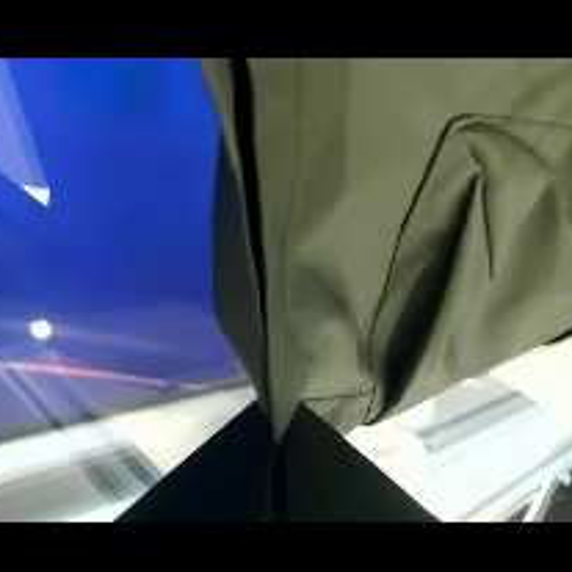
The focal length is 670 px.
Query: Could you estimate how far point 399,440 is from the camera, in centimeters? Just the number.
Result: 34.3
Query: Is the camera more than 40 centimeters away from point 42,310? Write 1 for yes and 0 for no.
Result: 0
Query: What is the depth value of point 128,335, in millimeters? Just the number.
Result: 185
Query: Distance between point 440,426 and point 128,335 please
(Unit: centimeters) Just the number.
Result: 23.7
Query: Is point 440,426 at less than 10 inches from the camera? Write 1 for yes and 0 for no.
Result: 0
